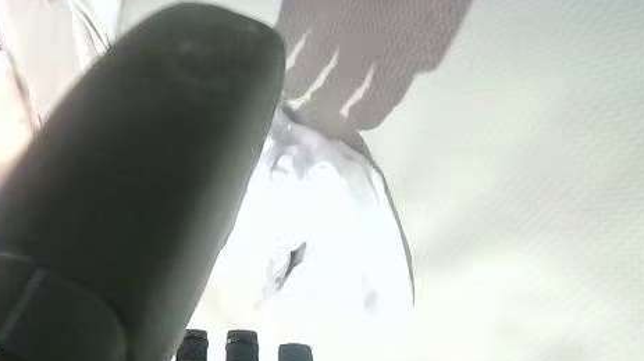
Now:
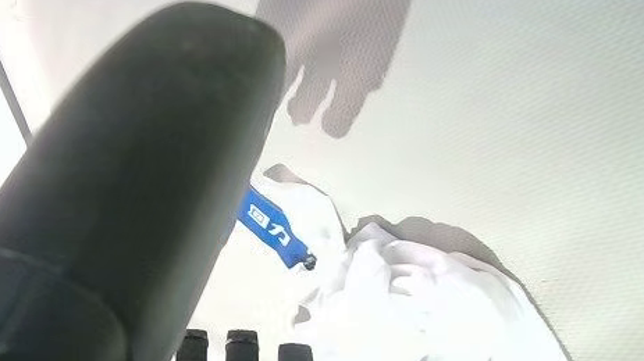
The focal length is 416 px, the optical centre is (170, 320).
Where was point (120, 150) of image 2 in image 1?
on the gripper
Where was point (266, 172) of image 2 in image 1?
hidden
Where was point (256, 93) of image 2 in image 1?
on the gripper
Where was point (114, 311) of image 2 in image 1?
on the gripper
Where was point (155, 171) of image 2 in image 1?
on the gripper
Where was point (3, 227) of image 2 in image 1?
on the gripper
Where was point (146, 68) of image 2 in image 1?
on the gripper
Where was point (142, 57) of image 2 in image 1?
on the gripper
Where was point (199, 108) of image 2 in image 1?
on the gripper
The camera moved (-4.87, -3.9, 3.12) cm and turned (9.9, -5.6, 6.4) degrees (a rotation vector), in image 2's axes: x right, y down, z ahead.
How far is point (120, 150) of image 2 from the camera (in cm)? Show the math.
Same point in image 1: it moves with the camera, so can't triangulate
Estimated depth ~ 6.1 cm
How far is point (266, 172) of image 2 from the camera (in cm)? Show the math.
Same point in image 1: hidden, so can't triangulate
Estimated depth ~ 40.7 cm
